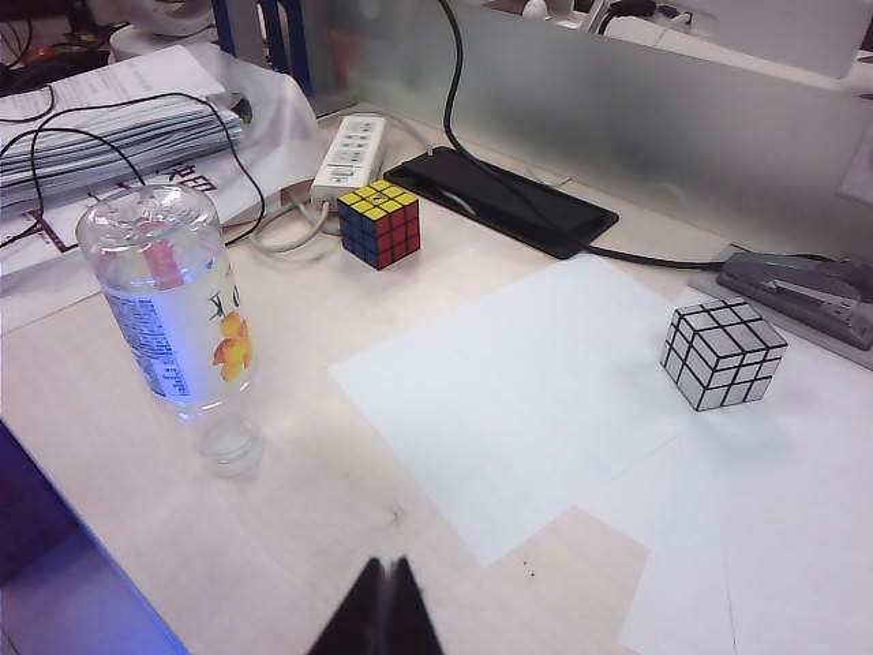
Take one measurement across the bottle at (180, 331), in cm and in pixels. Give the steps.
Physical span ≈ 6.2 cm
Edge pixels: (132, 355), (239, 303)
Span in the image = √((239 - 132)² + (355 - 303)²) = 119 px
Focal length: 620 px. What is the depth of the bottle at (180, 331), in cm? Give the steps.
Depth = focal length × physical span / span in the image = 620 × 6.2 / 119 = 32.3 cm
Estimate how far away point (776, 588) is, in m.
0.37
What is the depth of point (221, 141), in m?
0.71
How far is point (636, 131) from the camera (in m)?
0.67
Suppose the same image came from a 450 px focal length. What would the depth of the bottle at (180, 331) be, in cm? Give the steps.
Depth = focal length × physical span / span in the image = 450 × 6.2 / 119 = 23.4 cm
